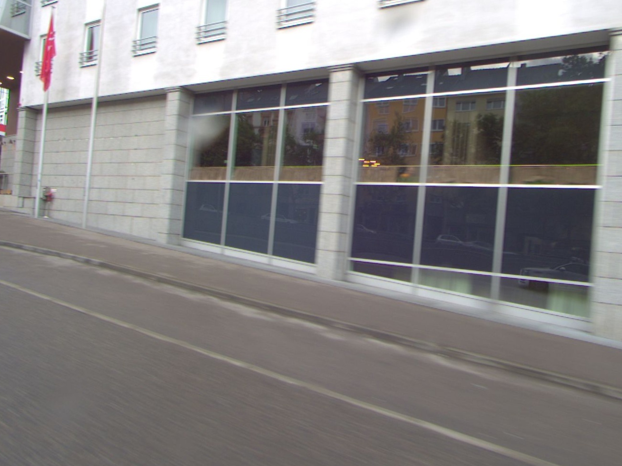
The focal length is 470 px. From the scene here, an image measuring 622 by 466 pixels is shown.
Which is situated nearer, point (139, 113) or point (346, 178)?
point (346, 178)

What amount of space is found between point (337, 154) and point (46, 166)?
14689 mm

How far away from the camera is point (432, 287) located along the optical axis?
11032mm

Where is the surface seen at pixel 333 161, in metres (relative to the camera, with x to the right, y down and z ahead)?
(0.60, -1.76, 12.09)

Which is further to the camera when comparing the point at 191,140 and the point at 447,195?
the point at 191,140

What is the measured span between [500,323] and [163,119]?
13018 mm

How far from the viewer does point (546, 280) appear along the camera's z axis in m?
9.62

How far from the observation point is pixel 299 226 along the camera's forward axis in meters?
13.3

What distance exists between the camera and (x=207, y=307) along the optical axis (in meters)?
8.05

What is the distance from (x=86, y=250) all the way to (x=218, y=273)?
13.1 ft

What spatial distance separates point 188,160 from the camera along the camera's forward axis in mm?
15906

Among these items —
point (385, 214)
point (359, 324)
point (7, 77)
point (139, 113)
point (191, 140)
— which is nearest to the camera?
point (359, 324)

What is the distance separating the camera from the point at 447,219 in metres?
10.9

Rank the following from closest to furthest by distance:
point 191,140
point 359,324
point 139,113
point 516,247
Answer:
point 359,324 → point 516,247 → point 191,140 → point 139,113

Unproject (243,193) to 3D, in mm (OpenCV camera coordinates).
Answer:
(-2024, -1167, 14459)

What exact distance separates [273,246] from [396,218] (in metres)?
3.93

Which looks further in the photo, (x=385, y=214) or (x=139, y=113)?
(x=139, y=113)

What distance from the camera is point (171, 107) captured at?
15735 millimetres

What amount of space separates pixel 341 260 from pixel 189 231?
6204mm

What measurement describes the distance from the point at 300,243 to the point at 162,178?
5565 millimetres

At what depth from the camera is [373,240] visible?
11951 millimetres

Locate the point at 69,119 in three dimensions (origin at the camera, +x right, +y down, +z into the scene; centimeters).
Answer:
(-987, -449, 1991)

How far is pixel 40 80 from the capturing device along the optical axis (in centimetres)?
1855
